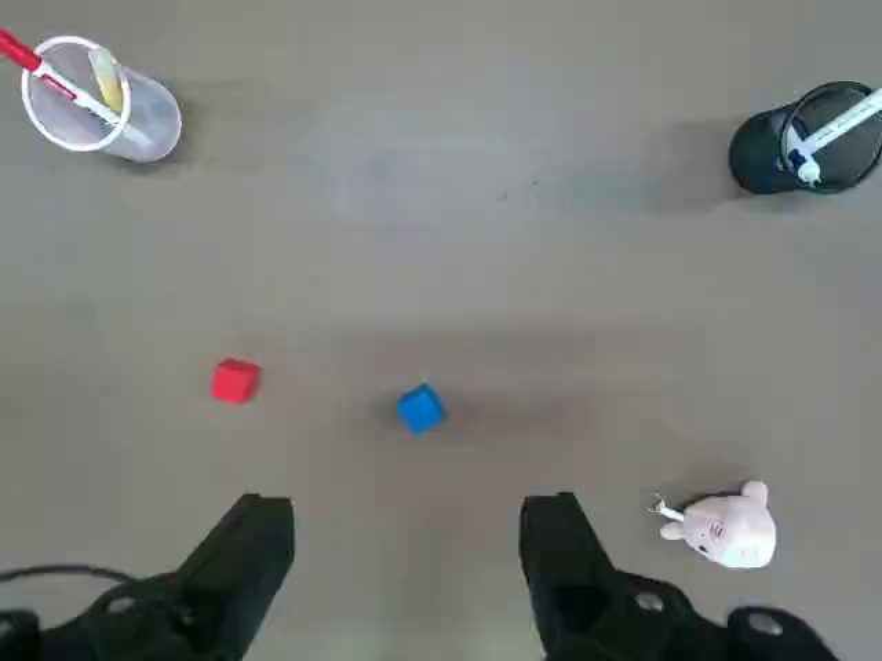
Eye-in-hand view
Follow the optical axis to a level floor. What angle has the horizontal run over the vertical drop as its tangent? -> 10°
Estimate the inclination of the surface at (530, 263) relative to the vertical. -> 90°
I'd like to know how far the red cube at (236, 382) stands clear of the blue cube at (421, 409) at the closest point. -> 15.5 centimeters
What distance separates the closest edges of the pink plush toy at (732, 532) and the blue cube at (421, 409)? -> 27.2 centimeters
